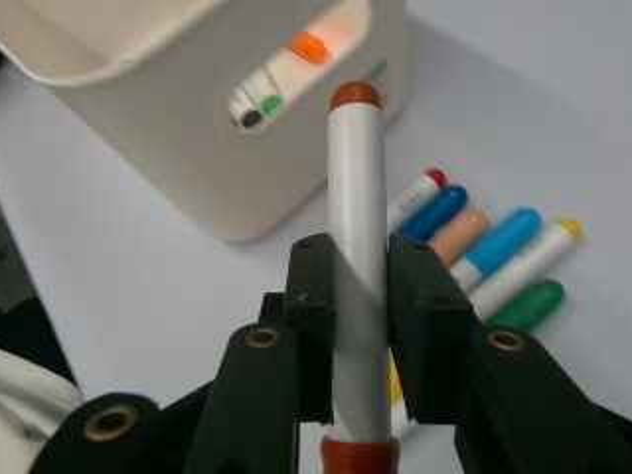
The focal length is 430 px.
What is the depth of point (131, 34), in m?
0.361
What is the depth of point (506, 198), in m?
0.242
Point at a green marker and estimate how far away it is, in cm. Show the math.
Location: (536, 301)
Edges: (516, 295), (540, 323)
Apparent span = √((540 - 516)² + (323 - 295)²) = 37 px
True span ≈ 1.7 cm
Depth = focal length × true span / apparent span = 430 × 1.7 / 37 = 19.8 cm
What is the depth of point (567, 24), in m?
0.285
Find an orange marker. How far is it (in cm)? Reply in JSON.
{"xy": [309, 48], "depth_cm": 30.9}
